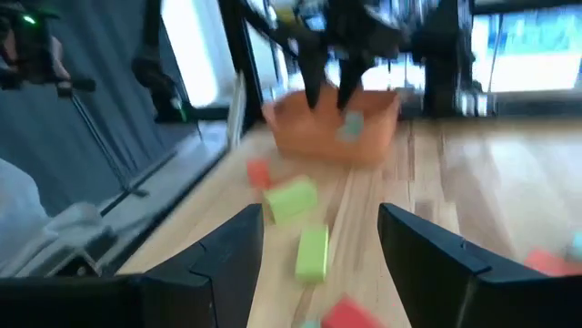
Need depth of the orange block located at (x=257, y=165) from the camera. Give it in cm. 42.3 centimeters.
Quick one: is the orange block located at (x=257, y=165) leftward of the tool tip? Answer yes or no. Yes.
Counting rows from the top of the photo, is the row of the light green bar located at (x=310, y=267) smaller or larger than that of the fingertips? Larger.
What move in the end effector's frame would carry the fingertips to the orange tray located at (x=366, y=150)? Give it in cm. Right by 8.8 centimeters, then down by 7.4 centimeters, then forward by 30.3 centimeters.
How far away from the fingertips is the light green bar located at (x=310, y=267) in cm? 18.8 centimeters.
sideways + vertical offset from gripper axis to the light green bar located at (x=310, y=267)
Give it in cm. Right by 0.2 centimeters, then down by 13.4 centimeters.
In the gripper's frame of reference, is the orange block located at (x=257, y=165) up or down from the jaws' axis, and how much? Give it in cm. Down by 9.4 centimeters.
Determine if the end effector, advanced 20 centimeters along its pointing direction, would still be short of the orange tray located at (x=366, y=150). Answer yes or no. Yes.
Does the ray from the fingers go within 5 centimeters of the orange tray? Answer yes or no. No.
